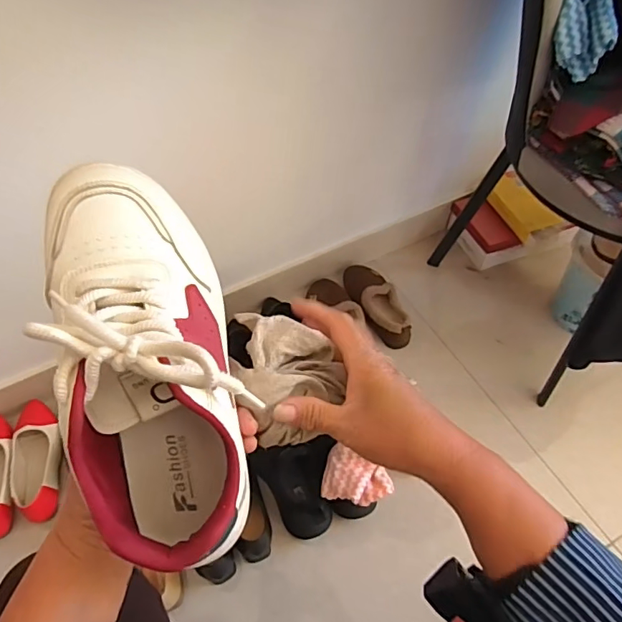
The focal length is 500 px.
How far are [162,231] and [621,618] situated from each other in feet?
1.096

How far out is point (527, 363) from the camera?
44.24 inches

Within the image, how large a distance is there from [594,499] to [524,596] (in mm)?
798

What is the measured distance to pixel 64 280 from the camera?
0.934ft

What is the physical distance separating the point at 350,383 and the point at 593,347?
2.334 feet

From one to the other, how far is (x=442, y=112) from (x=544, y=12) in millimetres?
386

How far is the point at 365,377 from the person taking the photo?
0.339m

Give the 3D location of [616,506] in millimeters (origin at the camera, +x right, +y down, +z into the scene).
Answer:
(564, 364, 925)

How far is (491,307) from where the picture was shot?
4.126 feet

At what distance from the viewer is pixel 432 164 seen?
1.156 m

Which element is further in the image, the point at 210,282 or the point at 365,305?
the point at 365,305

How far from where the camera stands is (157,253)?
0.301 m

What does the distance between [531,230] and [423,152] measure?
31.0 cm

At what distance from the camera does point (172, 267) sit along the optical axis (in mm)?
303

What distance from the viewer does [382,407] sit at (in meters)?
0.328

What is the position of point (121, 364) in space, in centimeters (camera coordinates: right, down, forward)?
(-9.1, 2.6, 23.9)

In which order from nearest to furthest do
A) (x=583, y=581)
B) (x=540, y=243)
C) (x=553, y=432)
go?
1. (x=583, y=581)
2. (x=553, y=432)
3. (x=540, y=243)

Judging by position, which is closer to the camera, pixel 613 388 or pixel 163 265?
pixel 163 265

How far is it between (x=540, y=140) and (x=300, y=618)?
1.184 metres

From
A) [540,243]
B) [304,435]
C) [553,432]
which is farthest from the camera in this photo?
[540,243]

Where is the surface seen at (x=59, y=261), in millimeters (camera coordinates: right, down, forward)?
(-147, -28, 291)

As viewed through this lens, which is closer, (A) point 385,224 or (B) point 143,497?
(B) point 143,497

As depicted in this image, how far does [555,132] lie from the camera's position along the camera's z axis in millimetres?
767
